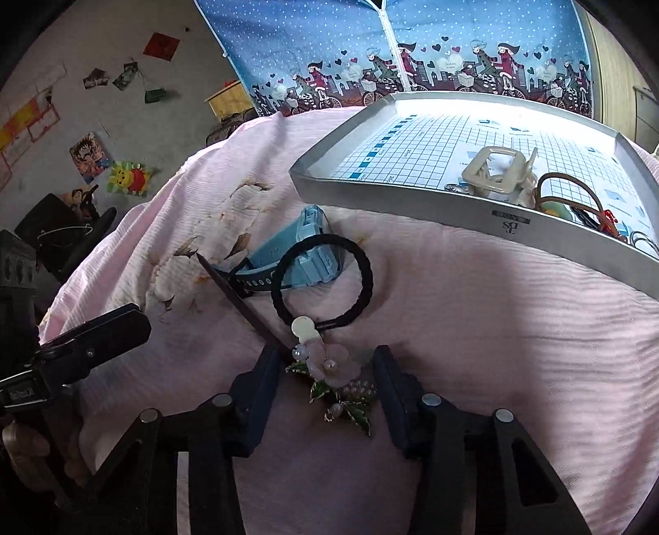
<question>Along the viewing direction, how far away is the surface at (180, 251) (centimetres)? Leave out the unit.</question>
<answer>22.7</answer>
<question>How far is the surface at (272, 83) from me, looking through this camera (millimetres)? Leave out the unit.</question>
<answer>924</answer>
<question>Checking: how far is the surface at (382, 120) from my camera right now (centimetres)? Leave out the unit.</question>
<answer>30.6</answer>
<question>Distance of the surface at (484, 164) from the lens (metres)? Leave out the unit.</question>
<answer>0.143</answer>
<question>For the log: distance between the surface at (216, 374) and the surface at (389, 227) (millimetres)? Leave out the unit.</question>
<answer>143</answer>
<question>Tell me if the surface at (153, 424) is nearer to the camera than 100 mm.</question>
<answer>yes</answer>
